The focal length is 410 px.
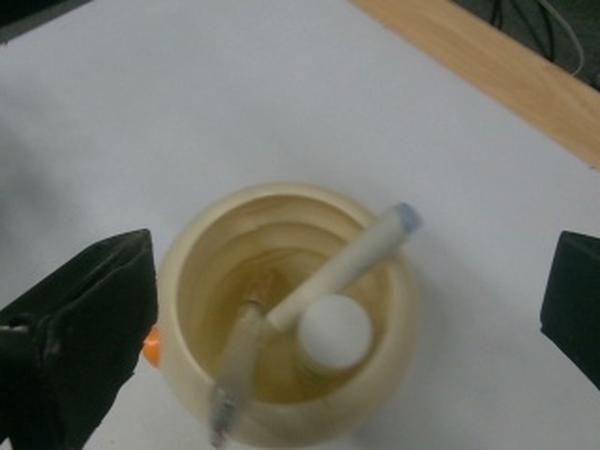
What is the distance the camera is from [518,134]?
0.30m

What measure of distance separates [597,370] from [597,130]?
0.33 metres

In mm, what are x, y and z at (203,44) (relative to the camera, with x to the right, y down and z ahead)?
(-80, -151, 339)

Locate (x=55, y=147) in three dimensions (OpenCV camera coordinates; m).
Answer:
(-0.176, -0.056, 0.294)

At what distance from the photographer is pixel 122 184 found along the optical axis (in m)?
0.28

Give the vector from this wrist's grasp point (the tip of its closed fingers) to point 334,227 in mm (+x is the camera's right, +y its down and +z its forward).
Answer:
(4, -5, 65)

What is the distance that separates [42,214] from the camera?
270 mm

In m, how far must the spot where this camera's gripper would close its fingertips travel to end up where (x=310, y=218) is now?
0.07

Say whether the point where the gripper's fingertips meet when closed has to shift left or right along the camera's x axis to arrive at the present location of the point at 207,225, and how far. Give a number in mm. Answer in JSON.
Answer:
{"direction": "left", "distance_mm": 47}

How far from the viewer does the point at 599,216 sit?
270 mm

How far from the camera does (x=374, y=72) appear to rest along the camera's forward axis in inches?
12.83

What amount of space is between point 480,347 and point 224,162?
0.20 m

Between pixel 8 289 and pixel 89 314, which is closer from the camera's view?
pixel 89 314

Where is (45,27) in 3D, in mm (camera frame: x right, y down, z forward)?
(-217, -169, 348)

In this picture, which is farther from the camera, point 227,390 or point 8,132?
point 8,132

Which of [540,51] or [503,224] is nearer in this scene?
[503,224]

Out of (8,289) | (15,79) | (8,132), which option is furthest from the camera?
(15,79)

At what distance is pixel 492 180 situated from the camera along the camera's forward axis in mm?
282

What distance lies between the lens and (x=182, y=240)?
158 mm

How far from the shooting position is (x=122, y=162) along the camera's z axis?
0.946 feet

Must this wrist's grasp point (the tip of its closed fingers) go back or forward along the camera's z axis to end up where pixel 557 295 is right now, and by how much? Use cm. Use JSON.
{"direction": "back", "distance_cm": 2.9}

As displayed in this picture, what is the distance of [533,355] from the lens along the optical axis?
231mm

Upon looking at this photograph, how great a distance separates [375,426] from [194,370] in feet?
0.41

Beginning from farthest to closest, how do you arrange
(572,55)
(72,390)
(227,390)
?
(572,55)
(227,390)
(72,390)

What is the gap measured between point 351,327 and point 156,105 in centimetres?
24.6

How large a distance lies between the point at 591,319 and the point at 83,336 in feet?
0.29

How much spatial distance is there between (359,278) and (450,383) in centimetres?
11.7
